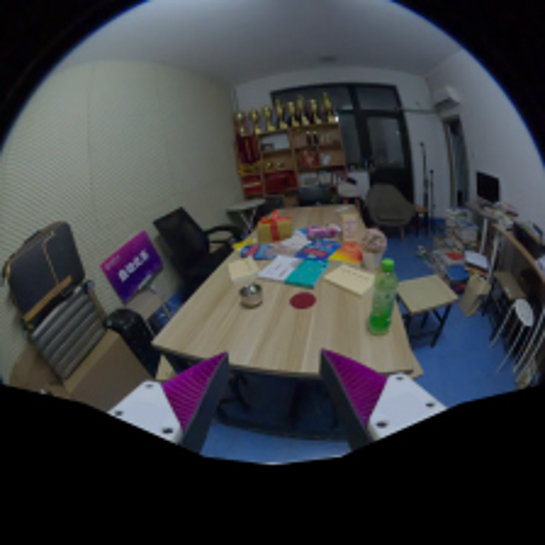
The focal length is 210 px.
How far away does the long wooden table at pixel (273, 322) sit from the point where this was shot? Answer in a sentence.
The long wooden table at pixel (273, 322) sits about 66 centimeters away.
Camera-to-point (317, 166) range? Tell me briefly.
I'd estimate 291 centimeters.
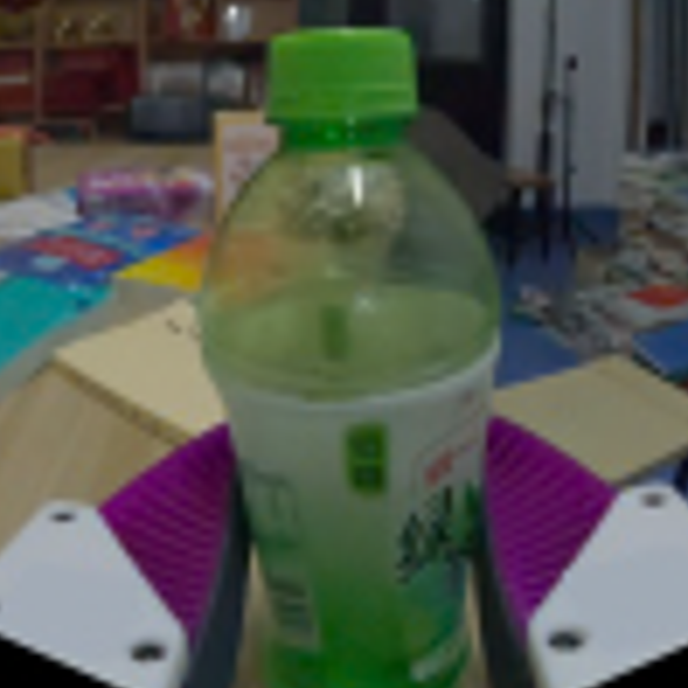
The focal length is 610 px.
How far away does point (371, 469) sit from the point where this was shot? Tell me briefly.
Point (371, 469) sits about 10 centimeters away.
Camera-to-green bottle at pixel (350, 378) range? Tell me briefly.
I'd estimate 9 centimeters.
